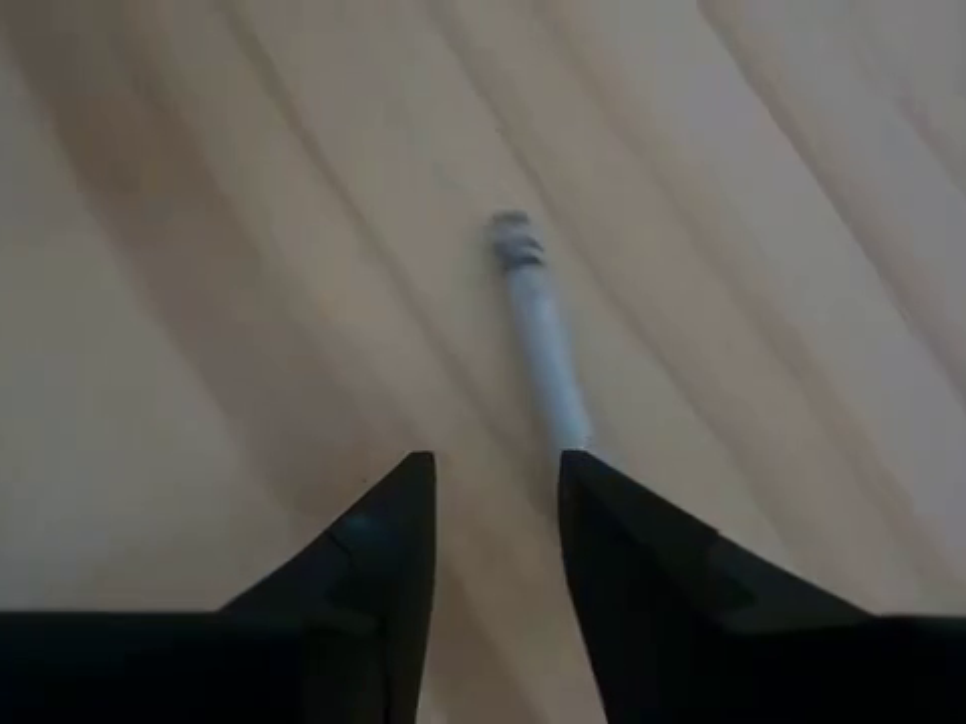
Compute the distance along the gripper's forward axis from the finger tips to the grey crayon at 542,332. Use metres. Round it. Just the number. 0.04
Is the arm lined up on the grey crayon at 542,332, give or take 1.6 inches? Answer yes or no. Yes.
